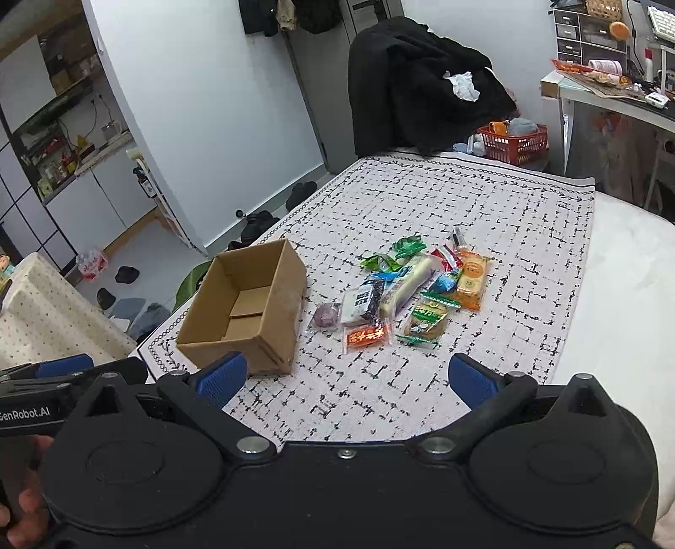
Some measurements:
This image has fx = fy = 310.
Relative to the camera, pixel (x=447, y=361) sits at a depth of 372 millimeters.
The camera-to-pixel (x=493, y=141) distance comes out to 695 millimeters.
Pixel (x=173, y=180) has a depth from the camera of 1307 millimeters.
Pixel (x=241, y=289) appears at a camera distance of 599 millimeters.
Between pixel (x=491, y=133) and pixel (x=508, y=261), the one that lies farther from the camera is pixel (x=491, y=133).
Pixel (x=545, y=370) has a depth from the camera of 322 millimeters.
